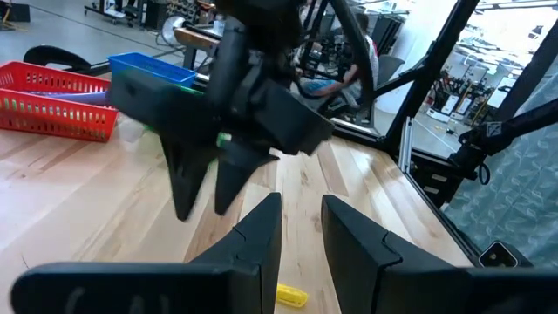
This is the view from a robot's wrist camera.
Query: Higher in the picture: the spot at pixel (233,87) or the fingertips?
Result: The spot at pixel (233,87).
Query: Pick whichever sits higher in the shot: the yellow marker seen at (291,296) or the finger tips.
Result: The finger tips.
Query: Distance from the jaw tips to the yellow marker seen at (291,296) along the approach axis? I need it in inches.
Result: 4.3 in.
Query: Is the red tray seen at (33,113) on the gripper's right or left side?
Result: Left.
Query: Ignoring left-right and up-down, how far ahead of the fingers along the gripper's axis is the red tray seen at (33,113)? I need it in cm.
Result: 25.0 cm.
